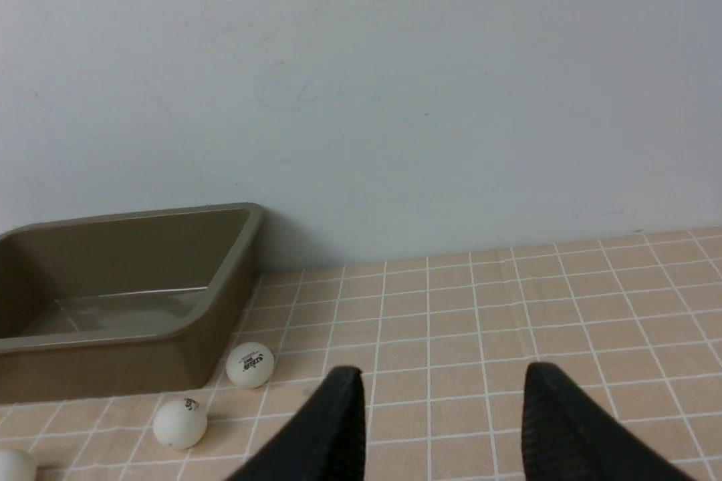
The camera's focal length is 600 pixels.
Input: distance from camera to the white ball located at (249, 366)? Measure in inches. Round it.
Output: 20
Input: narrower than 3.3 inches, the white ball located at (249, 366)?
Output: yes
